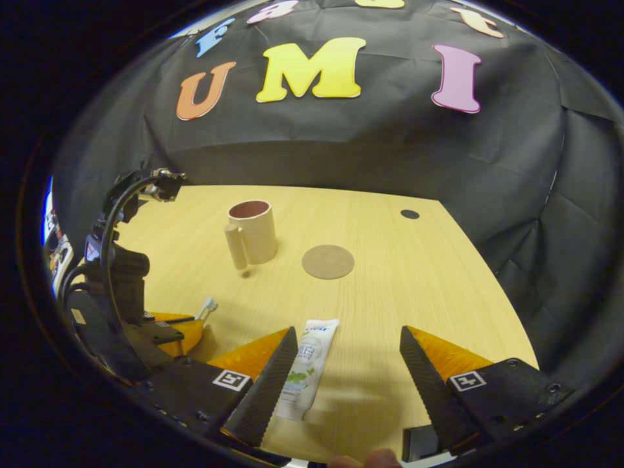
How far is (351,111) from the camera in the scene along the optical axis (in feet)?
1.708

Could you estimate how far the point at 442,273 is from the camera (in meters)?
0.326

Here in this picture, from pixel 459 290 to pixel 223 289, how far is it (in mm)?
397

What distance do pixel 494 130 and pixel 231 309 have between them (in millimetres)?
828

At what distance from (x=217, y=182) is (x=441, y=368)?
85.4 centimetres

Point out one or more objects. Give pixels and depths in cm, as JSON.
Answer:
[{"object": "toothpaste", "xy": [307, 365], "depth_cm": 19.2}, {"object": "desk", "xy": [390, 292], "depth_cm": 29.7}]

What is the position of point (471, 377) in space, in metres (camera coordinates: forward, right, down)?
(0.048, 0.063, 0.070)

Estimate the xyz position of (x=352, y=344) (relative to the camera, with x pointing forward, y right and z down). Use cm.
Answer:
(22.4, 4.4, 15.5)

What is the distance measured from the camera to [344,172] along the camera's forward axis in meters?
0.637

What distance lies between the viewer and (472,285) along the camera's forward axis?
288mm

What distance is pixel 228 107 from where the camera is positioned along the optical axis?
22.07 inches

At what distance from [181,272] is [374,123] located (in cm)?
64.4

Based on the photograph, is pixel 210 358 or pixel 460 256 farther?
pixel 460 256

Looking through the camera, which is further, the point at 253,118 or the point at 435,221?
the point at 253,118

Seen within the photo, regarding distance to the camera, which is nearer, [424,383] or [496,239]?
[424,383]

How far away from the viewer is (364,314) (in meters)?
0.264

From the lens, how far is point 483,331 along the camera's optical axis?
0.199 m

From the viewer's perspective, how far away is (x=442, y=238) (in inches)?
16.75
